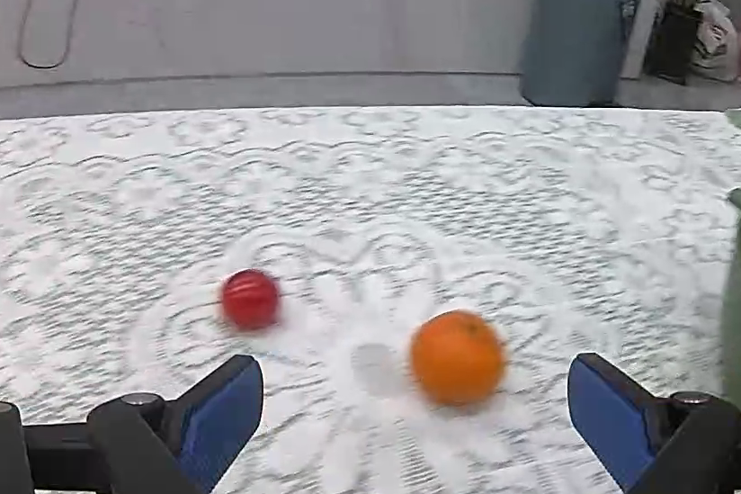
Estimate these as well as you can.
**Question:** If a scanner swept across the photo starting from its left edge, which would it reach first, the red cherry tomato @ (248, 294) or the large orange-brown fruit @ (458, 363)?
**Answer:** The red cherry tomato

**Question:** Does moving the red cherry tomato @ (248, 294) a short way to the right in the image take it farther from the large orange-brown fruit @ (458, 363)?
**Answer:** No

